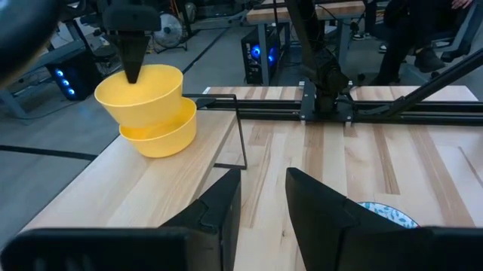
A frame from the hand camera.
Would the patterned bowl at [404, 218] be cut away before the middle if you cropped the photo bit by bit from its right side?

Yes.

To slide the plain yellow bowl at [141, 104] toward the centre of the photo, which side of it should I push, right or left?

Left.

